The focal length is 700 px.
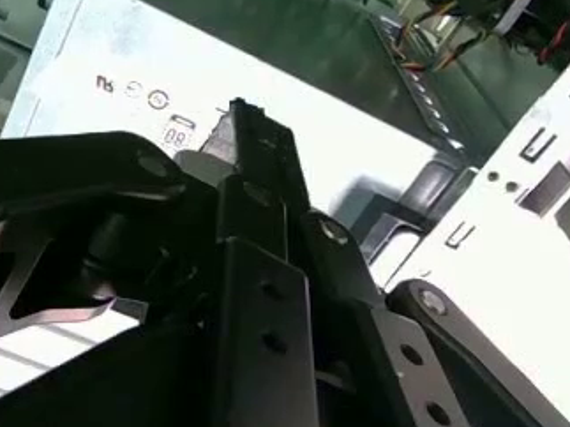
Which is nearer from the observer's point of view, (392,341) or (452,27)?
(392,341)

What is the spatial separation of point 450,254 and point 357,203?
35 millimetres

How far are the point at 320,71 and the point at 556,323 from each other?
0.333 meters

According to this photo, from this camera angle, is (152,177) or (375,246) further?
(375,246)

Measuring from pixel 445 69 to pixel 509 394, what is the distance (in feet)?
0.648

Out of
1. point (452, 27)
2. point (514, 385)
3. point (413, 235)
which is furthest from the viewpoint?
point (452, 27)

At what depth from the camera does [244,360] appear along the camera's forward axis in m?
0.080

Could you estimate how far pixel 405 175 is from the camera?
237 mm

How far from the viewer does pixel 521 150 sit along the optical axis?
219mm

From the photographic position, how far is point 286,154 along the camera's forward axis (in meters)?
0.150

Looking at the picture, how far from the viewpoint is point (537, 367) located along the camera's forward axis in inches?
20.35

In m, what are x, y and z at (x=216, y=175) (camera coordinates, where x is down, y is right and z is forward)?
(-0.007, -0.014, 0.135)

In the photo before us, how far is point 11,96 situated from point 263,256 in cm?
24.1

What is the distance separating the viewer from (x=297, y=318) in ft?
0.307

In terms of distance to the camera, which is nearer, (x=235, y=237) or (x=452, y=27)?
(x=235, y=237)

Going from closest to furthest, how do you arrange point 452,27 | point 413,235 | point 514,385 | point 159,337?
point 159,337
point 514,385
point 413,235
point 452,27

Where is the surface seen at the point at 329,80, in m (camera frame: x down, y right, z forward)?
(-0.044, 0.014, 0.231)

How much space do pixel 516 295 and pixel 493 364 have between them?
0.381 meters

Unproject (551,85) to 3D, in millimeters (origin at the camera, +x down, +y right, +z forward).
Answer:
(-39, 80, 220)

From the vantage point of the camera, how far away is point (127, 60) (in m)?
0.208

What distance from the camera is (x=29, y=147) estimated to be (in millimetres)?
102

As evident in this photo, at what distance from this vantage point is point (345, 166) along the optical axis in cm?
23.4

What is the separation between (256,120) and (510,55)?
0.428 feet
